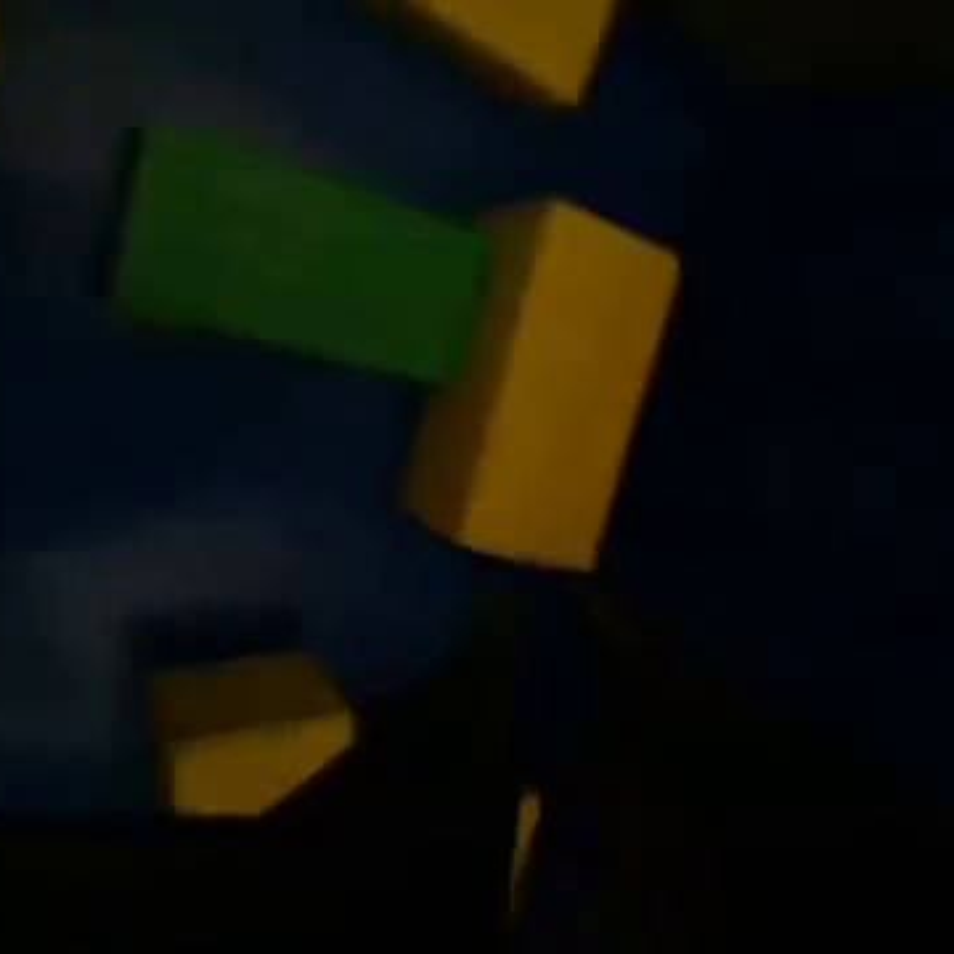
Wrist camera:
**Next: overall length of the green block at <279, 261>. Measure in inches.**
2.2 inches

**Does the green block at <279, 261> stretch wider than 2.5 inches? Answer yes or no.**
no

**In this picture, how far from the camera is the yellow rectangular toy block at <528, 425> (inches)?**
5.6 inches

